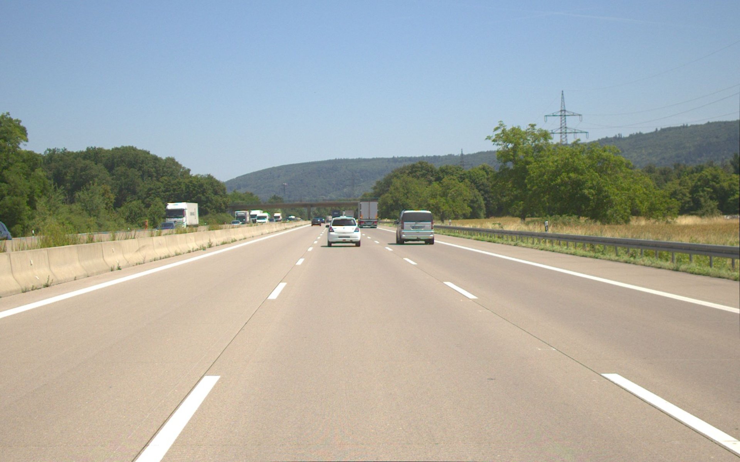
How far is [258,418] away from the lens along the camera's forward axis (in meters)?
9.94

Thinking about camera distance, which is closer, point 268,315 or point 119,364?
point 119,364

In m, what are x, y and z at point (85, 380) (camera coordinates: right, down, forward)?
(-2.61, 1.43, 12.24)

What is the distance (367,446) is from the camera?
28.7 ft

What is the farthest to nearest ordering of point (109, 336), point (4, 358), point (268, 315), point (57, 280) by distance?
point (57, 280), point (268, 315), point (109, 336), point (4, 358)

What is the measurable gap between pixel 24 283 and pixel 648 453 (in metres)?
19.6

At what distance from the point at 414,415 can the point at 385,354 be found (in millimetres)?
4369

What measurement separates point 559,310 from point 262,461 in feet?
44.4

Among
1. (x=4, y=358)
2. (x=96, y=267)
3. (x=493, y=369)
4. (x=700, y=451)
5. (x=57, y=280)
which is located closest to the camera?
(x=700, y=451)

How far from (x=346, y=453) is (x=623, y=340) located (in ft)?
27.5

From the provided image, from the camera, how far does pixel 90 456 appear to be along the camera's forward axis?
8.45 metres

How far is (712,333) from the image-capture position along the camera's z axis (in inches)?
676

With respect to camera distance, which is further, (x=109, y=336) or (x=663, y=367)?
(x=109, y=336)

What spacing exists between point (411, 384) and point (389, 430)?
7.89 ft

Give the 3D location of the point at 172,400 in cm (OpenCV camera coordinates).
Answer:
(-162, 144, 1096)

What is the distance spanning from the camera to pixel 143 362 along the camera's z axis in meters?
13.9

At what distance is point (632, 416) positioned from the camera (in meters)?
10.1

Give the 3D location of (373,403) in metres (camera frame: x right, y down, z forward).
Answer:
(0.04, 1.43, 10.69)

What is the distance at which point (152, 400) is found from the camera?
1100 cm

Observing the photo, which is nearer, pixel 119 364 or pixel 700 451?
pixel 700 451

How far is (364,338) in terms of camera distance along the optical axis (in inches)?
644

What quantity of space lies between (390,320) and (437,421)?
9.60 m

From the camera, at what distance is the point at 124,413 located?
10177mm
